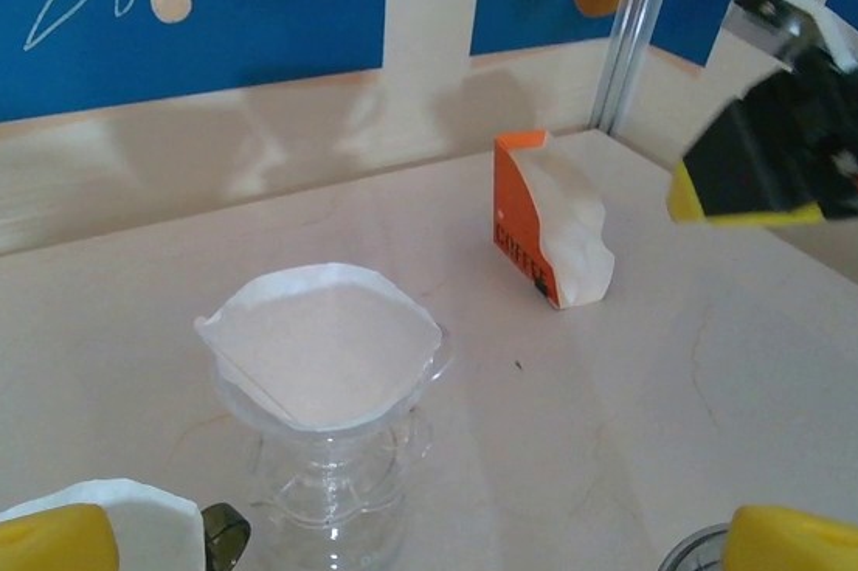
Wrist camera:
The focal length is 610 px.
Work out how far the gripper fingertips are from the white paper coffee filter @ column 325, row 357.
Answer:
I'd put it at 199 mm.
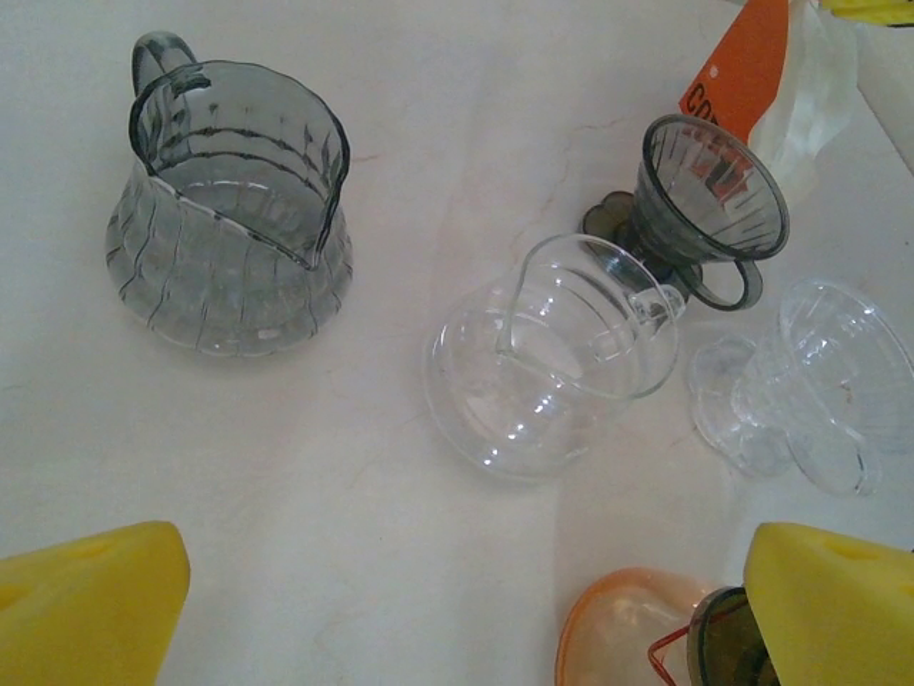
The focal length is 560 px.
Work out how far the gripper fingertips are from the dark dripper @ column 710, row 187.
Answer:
I'd put it at 353 mm.
